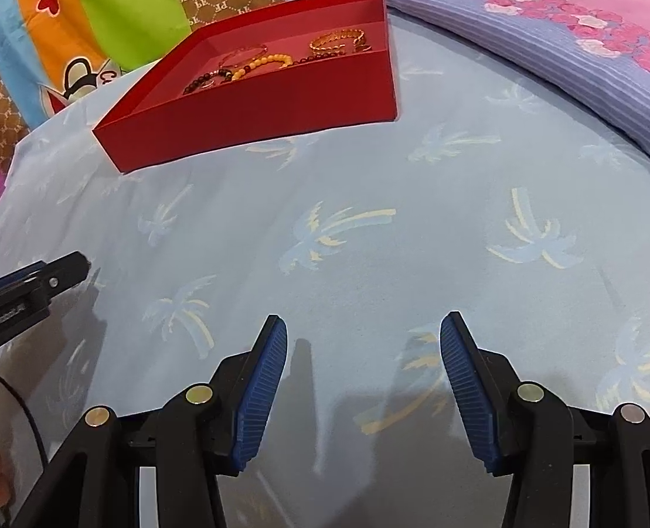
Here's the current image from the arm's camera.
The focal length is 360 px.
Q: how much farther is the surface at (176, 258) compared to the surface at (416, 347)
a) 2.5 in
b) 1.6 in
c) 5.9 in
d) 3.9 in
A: a
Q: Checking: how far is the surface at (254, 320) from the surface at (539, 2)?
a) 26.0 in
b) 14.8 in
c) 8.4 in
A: b
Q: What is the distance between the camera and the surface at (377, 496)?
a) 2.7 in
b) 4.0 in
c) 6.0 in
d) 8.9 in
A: b
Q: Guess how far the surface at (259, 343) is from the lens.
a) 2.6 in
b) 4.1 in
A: b
